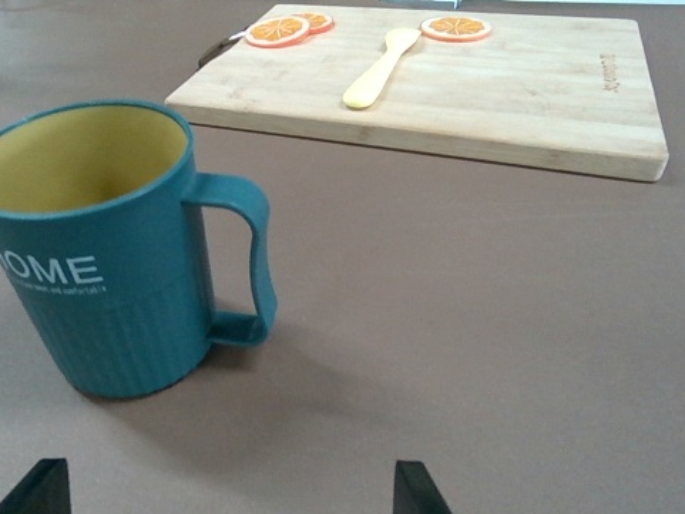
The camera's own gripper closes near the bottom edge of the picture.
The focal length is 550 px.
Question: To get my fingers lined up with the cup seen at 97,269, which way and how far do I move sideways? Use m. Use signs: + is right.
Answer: -0.046

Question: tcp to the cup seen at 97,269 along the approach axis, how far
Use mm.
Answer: 25

